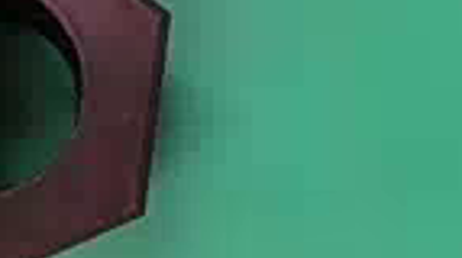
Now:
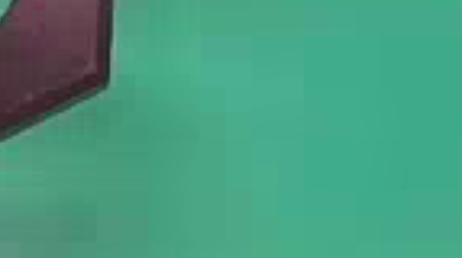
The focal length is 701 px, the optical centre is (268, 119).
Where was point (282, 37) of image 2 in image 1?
out of view
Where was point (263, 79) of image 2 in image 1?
out of view
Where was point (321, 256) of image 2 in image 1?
out of view
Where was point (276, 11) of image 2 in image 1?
out of view
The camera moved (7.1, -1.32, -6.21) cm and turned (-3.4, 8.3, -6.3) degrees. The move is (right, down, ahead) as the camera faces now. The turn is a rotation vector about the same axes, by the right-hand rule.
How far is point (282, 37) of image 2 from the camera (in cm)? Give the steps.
Same point in image 1: out of view, so can't triangulate
Depth by eye ≈ 34.3 cm
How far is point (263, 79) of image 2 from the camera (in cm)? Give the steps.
Same point in image 1: out of view, so can't triangulate
Depth by eye ≈ 34.0 cm
